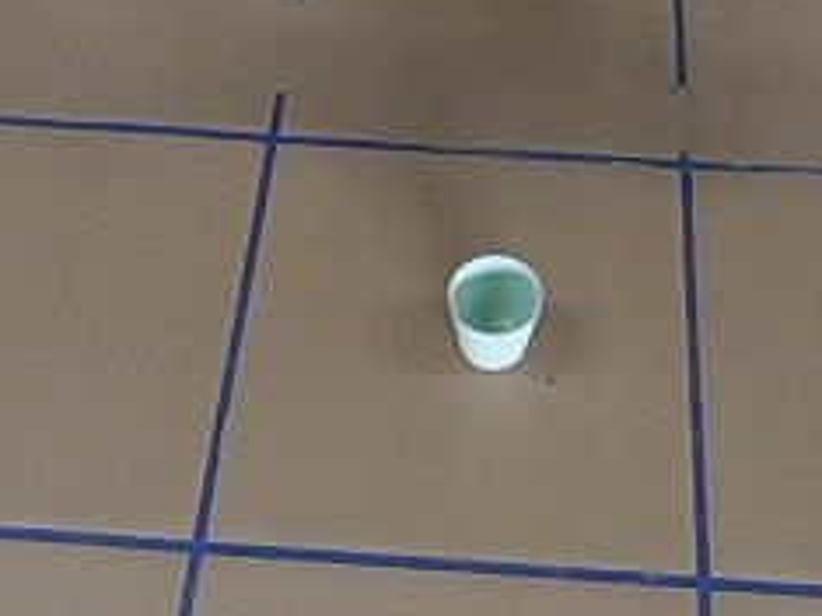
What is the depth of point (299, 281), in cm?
116.1
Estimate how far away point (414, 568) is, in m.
1.011
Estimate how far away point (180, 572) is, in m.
1.009
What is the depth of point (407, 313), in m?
1.141
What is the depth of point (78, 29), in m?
1.336
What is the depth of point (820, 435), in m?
1.080
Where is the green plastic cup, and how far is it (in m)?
(494, 299), 1.122 m
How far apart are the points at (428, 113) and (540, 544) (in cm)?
44.3
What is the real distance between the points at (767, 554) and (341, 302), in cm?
41.4
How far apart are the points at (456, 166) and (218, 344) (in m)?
0.282
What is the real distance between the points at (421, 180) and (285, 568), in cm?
38.6
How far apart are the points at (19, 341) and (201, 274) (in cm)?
16.6
